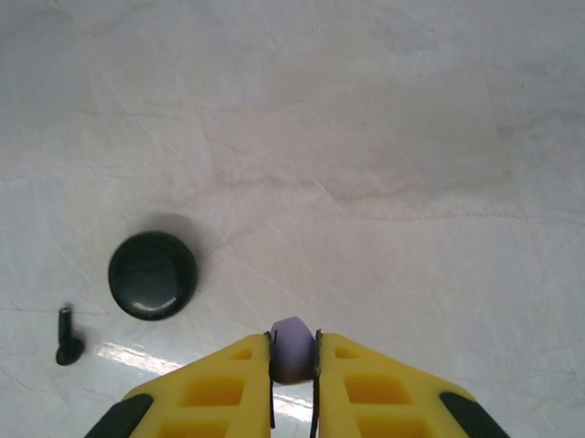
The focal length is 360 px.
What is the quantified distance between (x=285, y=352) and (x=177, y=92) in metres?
0.169

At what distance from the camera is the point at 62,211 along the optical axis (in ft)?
0.703

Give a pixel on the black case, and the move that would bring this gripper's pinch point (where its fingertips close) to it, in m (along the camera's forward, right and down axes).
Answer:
(153, 275), offset (0.097, -0.073, -0.006)

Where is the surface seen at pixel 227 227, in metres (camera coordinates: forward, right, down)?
(0.202, -0.034, 0.004)

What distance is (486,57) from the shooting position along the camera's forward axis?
0.182 metres

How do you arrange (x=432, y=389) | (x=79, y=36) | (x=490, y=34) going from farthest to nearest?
(x=79, y=36), (x=490, y=34), (x=432, y=389)

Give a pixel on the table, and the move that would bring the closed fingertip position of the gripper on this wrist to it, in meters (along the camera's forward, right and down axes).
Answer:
(384, 137), offset (0.097, 0.049, -0.079)

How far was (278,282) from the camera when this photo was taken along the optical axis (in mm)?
200

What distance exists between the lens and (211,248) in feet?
0.669

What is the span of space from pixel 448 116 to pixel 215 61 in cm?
12.9

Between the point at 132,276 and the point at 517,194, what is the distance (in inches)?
8.12

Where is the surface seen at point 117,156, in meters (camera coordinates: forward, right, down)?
(0.208, -0.100, -0.037)

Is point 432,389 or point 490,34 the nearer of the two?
point 432,389

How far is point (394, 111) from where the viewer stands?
0.189 meters

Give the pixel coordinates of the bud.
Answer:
[292, 343]

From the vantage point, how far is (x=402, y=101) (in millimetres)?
188

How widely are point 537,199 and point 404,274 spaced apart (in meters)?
0.077

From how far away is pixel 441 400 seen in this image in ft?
0.193

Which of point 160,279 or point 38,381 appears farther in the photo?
point 38,381

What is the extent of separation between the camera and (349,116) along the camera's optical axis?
0.192 m
